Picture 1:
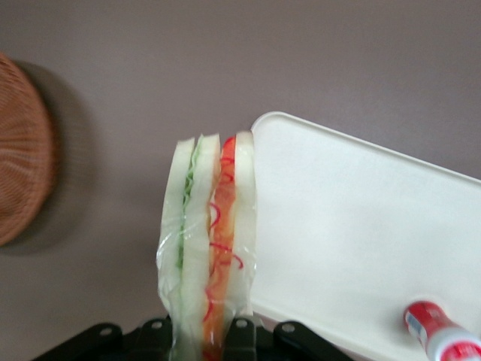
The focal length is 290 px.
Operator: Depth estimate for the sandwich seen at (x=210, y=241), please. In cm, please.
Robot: 14.1
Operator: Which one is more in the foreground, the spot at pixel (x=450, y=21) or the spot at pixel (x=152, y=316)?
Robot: spot at pixel (x=450, y=21)
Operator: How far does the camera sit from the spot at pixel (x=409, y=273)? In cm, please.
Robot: 37.3
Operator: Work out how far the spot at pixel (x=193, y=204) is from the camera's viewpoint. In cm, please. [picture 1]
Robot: 15.2
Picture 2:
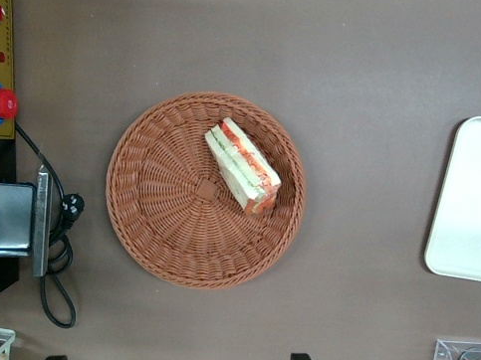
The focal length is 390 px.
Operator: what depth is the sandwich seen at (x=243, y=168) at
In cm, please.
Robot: 51.0
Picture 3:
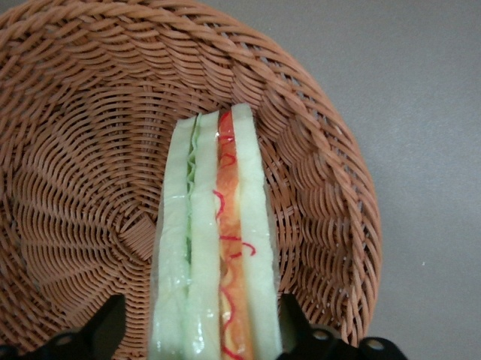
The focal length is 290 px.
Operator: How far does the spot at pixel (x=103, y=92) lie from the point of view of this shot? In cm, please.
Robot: 19.5
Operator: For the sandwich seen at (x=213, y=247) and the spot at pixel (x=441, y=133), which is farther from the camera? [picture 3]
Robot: spot at pixel (x=441, y=133)
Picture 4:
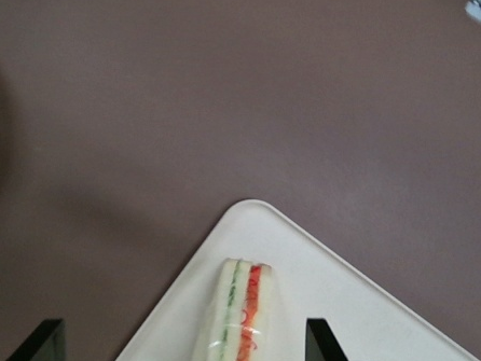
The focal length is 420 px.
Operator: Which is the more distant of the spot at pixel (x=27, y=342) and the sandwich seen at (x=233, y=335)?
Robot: sandwich seen at (x=233, y=335)
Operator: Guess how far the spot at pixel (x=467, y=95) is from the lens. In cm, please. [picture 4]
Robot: 44.5
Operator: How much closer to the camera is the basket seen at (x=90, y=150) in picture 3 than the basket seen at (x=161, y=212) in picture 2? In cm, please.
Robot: 39.7
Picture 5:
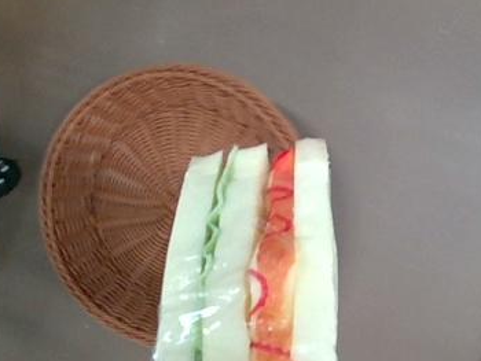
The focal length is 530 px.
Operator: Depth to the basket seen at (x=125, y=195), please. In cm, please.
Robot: 60.2
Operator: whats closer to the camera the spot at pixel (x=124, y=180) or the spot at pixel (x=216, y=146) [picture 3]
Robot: spot at pixel (x=216, y=146)
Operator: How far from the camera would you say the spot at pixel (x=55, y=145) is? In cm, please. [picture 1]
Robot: 42.5
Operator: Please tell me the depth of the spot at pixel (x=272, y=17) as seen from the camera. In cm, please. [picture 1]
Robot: 37.6
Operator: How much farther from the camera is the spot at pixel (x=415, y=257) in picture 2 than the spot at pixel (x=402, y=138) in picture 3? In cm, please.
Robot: 45.1
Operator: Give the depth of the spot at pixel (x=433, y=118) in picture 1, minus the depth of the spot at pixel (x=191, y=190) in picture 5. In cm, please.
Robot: 17.4
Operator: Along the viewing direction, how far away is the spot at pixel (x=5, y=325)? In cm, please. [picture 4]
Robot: 43.2
